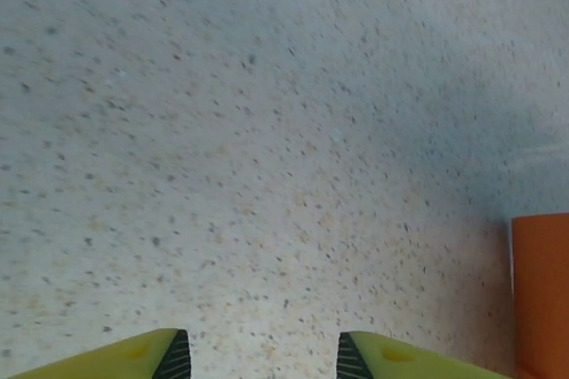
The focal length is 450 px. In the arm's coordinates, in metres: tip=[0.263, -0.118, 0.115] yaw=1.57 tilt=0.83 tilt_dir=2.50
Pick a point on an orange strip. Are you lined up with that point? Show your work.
Orange strip: pixel (553, 244)
Going straight down, the gripper lands at: (123, 307)
Offset right in the picture: about 0.245 m
Offset up in the picture: about 0.028 m
Picture right, in the arm's axes = (cos(yaw), sin(yaw)) = (cos(1.57), sin(1.57)) = (0.001, 1.000)
Picture up, in the arm's axes = (-sin(yaw), cos(yaw)) = (-1.000, 0.001)
Move = offset right * picture right + offset up * picture up = 0.245 * (0.001, 1.000) + 0.028 * (-1.000, 0.001) = (-0.028, 0.245) m
Target = tip + move = (0.263, -0.118) + (-0.028, 0.245) = (0.235, 0.127) m
Length of the move = sqrt((-0.028)^2 + 0.245^2) = 0.247 m
Lined up (within 0.02 m)? 0.247 >= 0.02, so no
